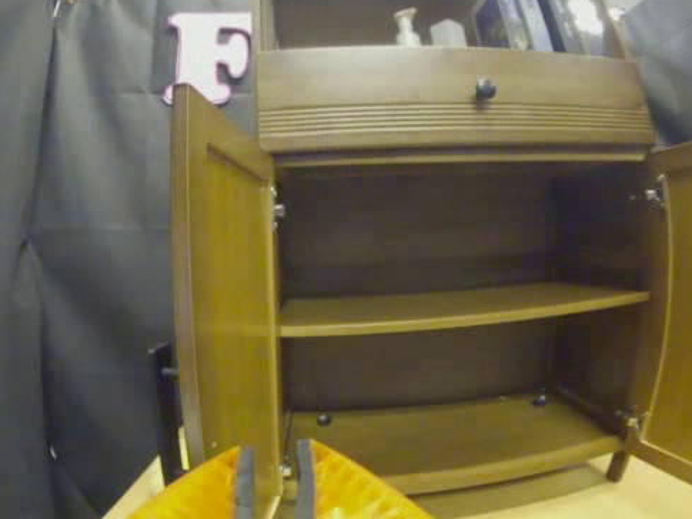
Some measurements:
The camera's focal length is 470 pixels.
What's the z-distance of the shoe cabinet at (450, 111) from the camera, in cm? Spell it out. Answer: fifty-five centimetres
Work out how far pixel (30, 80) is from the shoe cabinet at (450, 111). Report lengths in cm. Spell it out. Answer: one hundred seven centimetres
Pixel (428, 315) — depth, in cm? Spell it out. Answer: sixty centimetres
